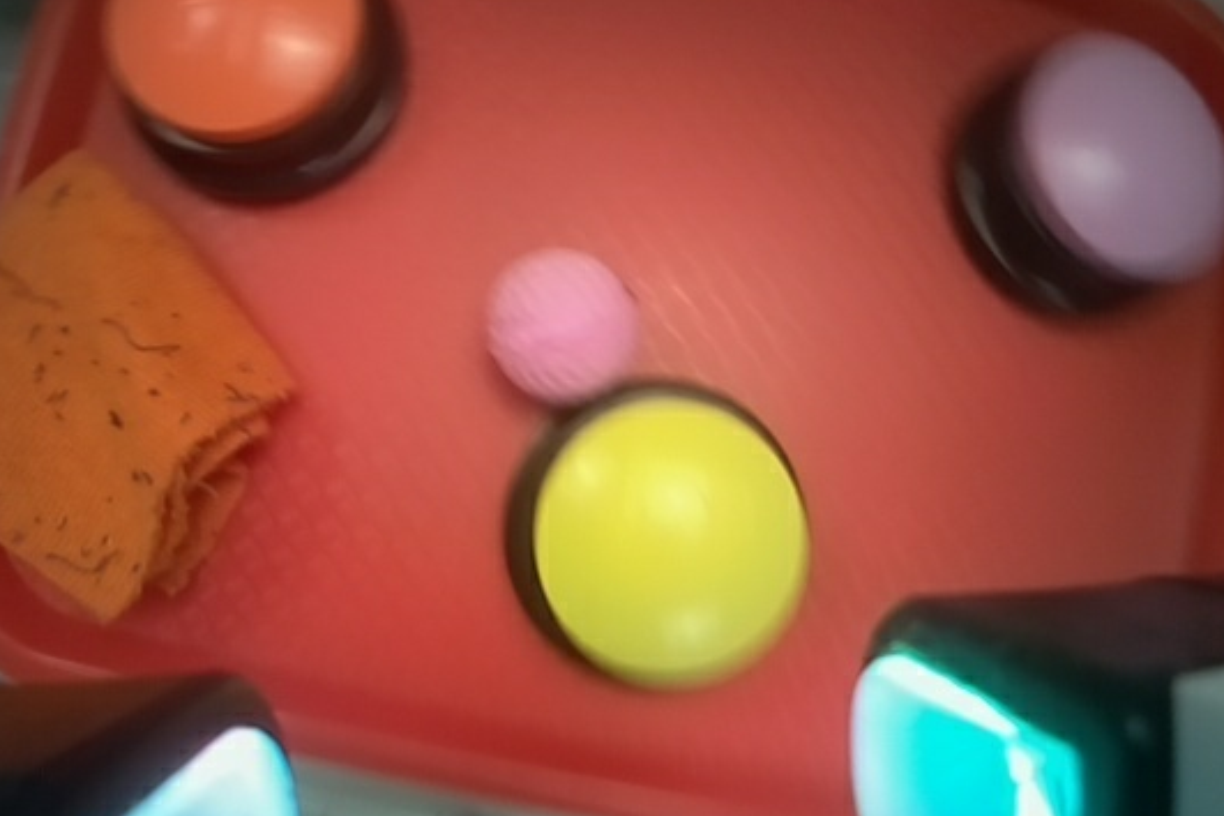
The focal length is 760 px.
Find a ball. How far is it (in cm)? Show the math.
Location: (561, 321)
Endpoints: (518, 261), (601, 386)
Size in the image = √((601 - 518)² + (386 - 261)²) = 150 px
True size ≈ 4.3 cm
Distance = focal length · true size / size in the image = 760 · 4.3 / 150 = 21.8 cm
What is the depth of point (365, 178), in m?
0.24
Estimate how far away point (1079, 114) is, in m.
0.22
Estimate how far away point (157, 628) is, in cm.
23.2
